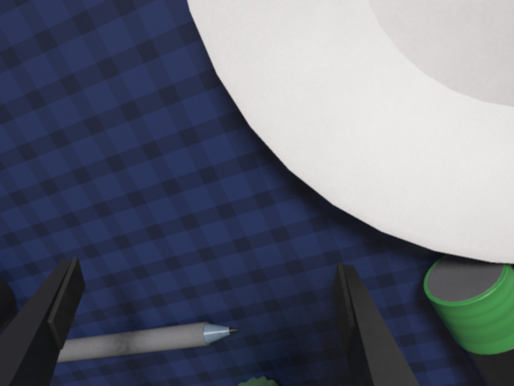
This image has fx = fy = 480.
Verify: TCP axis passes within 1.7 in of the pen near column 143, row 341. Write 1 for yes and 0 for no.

0

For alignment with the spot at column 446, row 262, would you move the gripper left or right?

Right

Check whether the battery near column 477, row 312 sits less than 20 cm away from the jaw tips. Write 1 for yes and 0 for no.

1

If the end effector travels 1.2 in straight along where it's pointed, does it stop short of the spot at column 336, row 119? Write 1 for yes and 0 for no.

0

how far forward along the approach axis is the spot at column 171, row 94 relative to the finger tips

Around 4 cm

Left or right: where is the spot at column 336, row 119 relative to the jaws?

Right

